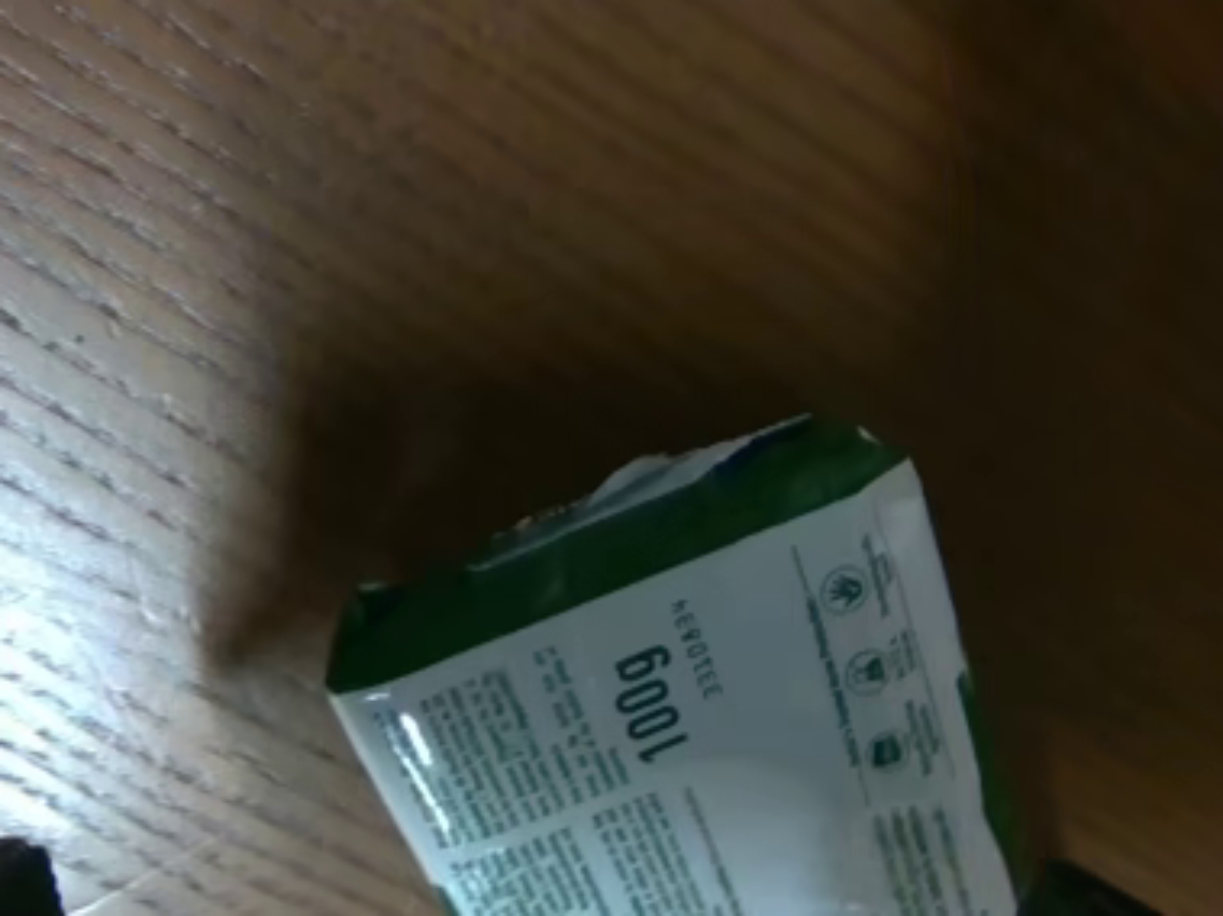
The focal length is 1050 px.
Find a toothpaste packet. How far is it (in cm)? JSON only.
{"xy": [653, 701], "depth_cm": 9.7}
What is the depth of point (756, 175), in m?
0.109
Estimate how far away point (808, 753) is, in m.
0.100
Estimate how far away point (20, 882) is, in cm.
8.6
